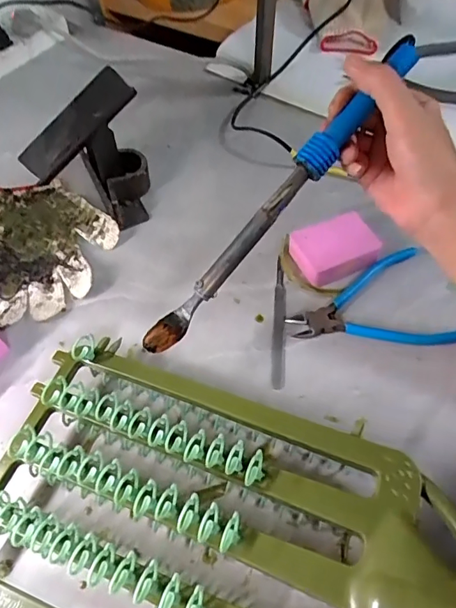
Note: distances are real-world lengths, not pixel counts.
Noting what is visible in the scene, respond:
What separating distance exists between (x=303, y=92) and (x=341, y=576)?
30.82 inches

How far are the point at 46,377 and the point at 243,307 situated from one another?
7.46 inches

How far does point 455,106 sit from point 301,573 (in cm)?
55.9

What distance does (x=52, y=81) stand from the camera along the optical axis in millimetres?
745

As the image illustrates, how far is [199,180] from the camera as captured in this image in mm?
554

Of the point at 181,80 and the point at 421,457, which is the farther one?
the point at 181,80

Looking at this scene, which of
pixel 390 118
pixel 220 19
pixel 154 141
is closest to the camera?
pixel 390 118

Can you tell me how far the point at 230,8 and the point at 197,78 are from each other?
0.159 meters

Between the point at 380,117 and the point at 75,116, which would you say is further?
the point at 75,116

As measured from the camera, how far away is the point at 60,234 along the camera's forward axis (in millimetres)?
509

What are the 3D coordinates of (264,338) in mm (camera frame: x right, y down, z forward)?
(32, 31, 421)

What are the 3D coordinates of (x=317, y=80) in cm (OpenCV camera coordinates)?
(14.9, -37.1, 77.9)

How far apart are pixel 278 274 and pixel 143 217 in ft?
0.572

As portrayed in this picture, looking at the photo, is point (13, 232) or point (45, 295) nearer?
point (45, 295)

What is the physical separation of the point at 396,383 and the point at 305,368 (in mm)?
76

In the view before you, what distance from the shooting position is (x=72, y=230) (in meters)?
0.513

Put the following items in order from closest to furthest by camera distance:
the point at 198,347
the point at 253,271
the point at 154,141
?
the point at 198,347
the point at 253,271
the point at 154,141

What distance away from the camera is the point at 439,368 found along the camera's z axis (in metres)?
0.396

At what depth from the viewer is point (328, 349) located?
0.411 meters

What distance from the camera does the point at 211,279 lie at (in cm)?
34.6

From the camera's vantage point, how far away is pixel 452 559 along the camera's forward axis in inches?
10.86

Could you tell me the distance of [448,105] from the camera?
58.3cm

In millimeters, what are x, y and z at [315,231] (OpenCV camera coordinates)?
(87, -72, 464)
